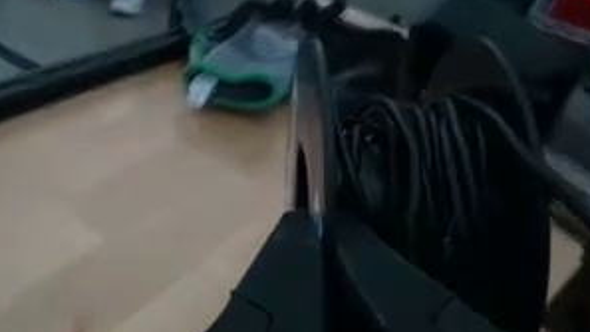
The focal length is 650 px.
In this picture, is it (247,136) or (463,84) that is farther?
(247,136)

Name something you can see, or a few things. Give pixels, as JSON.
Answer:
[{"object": "cord", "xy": [442, 185]}]

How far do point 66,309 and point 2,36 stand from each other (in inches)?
88.68

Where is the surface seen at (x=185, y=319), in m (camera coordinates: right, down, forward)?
(-0.052, 0.072, 0.306)

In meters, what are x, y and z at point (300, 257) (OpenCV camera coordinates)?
(0.001, 0.012, 0.087)

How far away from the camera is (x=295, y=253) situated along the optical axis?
0.089 metres

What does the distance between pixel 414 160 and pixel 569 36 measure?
1725 millimetres

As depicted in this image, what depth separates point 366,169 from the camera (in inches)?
5.32

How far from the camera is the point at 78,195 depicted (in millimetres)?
362

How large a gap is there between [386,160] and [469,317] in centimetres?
6.7

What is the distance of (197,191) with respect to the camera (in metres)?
0.394

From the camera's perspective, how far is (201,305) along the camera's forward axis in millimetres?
316

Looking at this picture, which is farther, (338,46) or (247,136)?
(338,46)

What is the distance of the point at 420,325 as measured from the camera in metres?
0.070

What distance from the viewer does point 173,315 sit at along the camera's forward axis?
30.6 cm

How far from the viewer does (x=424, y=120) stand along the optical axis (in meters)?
0.141

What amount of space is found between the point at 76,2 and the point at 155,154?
253.1 centimetres

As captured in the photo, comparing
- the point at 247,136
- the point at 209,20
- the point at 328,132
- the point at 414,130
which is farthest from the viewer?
the point at 209,20
